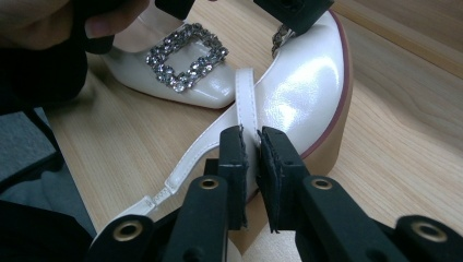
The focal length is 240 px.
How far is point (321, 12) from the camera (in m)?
0.115
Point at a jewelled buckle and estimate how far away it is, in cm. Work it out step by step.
Position in the image: (182, 81)
Opposite edges: (157, 79), (212, 34)
Size in the image = √((212 - 157)² + (79 - 34)²) = 71 px
Real size ≈ 5.6 cm
Depth = focal length · real size / size in the image = 240 · 5.6 / 71 = 18.9 cm
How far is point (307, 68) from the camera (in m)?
0.107
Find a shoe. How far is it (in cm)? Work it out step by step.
Position in the image: (140, 63)
Opposite edges: (158, 97), (195, 24)
Size in the image = √((195 - 158)² + (97 - 24)²) = 82 px
Real size ≈ 6.5 cm
Depth = focal length · real size / size in the image = 240 · 6.5 / 82 = 19.0 cm
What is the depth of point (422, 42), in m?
0.233
